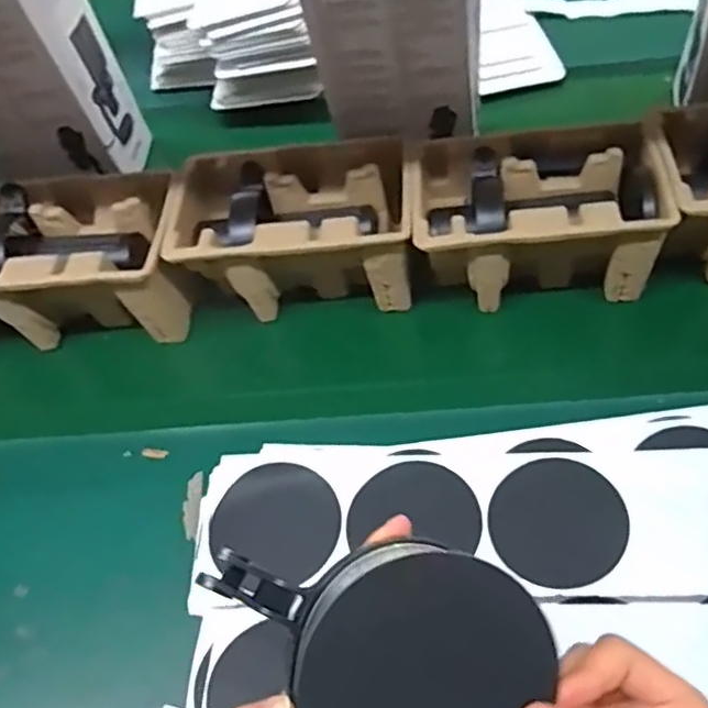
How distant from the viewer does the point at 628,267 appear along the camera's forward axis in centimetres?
58.5

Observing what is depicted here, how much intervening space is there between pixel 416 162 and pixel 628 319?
0.824 feet

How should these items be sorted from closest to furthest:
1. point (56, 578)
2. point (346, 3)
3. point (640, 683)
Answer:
1. point (640, 683)
2. point (56, 578)
3. point (346, 3)

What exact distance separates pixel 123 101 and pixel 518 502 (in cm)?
69.4

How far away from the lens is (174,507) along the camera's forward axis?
22.20 inches

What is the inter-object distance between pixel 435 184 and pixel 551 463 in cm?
32.4

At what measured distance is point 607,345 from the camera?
59.8cm

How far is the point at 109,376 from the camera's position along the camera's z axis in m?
0.69

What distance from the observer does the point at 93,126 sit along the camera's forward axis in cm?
78.3

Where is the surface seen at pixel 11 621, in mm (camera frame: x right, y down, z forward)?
(-276, 221, 543)

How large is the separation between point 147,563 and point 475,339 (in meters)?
0.36

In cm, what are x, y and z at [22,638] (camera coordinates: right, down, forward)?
(-26.4, 23.2, 53.4)

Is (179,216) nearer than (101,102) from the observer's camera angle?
Yes

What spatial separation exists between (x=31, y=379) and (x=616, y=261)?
587 millimetres

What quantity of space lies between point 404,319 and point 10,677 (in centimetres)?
45.2

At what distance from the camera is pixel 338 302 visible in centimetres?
68.5

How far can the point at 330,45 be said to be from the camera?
0.67 meters

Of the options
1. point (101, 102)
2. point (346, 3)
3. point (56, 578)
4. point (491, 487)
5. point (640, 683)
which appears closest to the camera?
point (640, 683)

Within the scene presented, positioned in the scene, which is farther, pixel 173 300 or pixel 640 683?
pixel 173 300

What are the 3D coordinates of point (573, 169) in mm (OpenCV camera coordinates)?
(211, -171, 618)

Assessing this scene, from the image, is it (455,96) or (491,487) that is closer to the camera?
(491,487)

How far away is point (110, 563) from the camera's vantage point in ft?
1.81

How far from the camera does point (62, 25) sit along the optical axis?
0.75 m
